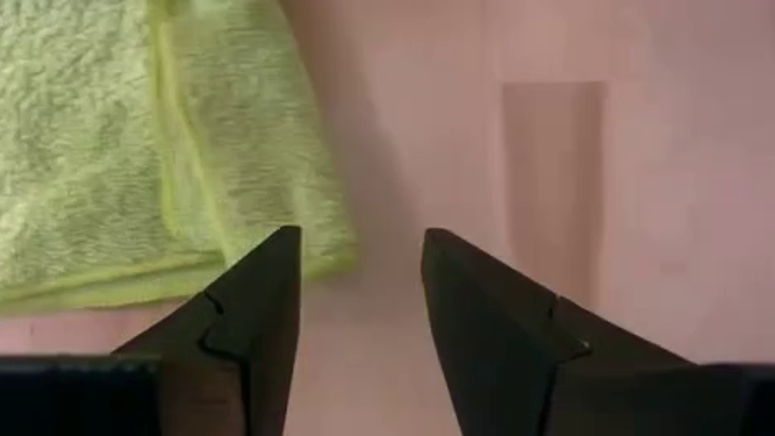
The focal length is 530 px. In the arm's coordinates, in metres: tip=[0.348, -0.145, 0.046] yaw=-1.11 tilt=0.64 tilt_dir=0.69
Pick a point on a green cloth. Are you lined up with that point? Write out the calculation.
Green cloth: pixel (59, 135)
Where the gripper would land, going straight down: (388, 272)
Error right in the picture ≈ -0.114 m
Error up in the picture ≈ 0.049 m
Picture right, in the arm's axes = (cos(yaw), sin(yaw)) = (cos(-1.11), sin(-1.11)) = (0.445, -0.896)
Picture up, in the arm's axes = (-sin(yaw), cos(yaw)) = (0.896, 0.445)
Move = error right * picture right + error up * picture up = -0.114 * (0.445, -0.896) + 0.049 * (0.896, 0.445) = (-0.007, 0.124) m
Goal = tip + move = (0.348, -0.145) + (-0.007, 0.124) = (0.341, -0.021) m
Length of the move = sqrt((-0.007)^2 + 0.124^2) = 0.124 m
Lined up (within 0.02 m)? 0.124 >= 0.02, so no
